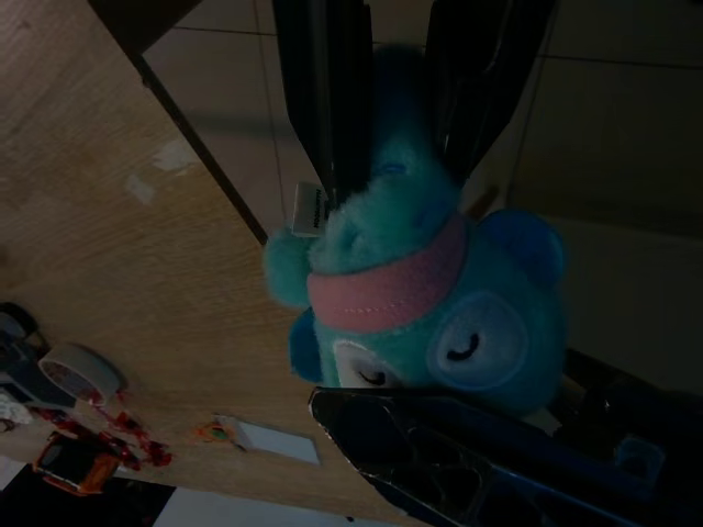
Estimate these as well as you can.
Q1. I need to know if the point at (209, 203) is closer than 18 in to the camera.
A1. yep

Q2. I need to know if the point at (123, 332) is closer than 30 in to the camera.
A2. yep

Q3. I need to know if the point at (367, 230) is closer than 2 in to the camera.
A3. nope

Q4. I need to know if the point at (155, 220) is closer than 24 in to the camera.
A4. yep

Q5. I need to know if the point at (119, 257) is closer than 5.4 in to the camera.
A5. nope

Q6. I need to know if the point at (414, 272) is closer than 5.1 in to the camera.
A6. yep

